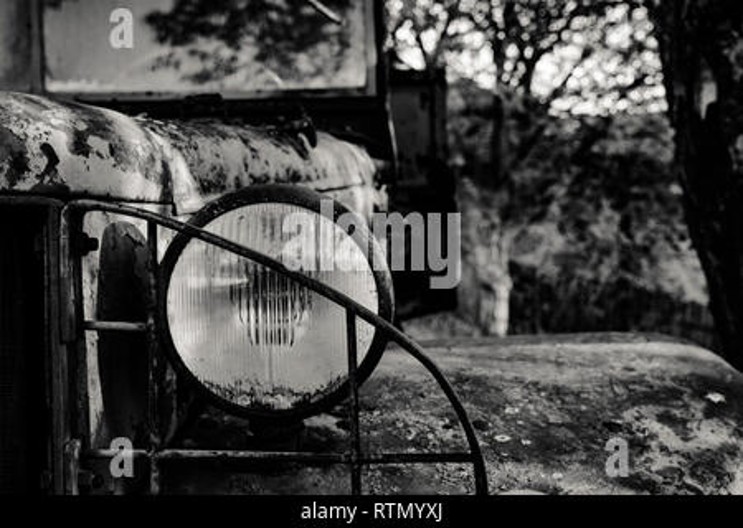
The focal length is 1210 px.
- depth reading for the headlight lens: 1043mm.
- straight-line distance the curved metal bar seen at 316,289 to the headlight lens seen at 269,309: 50mm.
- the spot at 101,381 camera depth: 1114mm.
